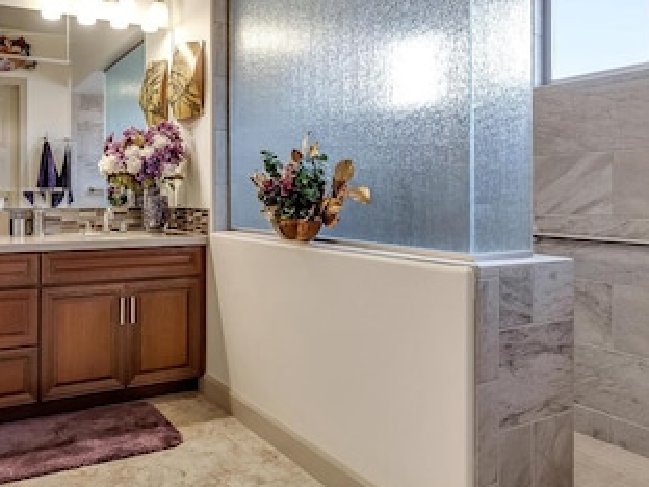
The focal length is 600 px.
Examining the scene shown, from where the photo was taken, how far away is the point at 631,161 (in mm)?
2741

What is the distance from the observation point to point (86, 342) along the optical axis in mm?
2767

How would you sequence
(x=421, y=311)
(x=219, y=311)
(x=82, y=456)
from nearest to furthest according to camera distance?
(x=421, y=311) < (x=82, y=456) < (x=219, y=311)

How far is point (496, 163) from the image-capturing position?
5.96 ft

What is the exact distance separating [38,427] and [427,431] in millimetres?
1797

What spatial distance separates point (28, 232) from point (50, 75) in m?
0.87

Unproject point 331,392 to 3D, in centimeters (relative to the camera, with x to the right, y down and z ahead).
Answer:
(1, 53, 218)

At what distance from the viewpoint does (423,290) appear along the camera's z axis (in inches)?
69.9

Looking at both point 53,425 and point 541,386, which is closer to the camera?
point 541,386

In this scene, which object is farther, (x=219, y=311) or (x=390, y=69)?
(x=219, y=311)

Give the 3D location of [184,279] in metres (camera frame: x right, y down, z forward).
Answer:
(-0.74, 0.18, 3.03)

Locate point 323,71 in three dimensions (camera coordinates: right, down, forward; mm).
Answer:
(-13, -691, 2365)

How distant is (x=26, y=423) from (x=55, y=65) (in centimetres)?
188

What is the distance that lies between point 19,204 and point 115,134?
65 cm

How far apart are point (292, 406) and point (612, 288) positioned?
60.7 inches

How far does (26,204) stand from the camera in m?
3.09

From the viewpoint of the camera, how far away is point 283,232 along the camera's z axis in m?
2.35

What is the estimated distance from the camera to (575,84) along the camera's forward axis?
2.94 meters

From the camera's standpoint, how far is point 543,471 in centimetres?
184

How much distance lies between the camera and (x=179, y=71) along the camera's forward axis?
320 cm

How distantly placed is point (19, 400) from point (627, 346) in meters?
2.71

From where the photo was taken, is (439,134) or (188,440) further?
(188,440)

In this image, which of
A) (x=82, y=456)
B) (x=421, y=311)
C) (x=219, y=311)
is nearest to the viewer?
(x=421, y=311)
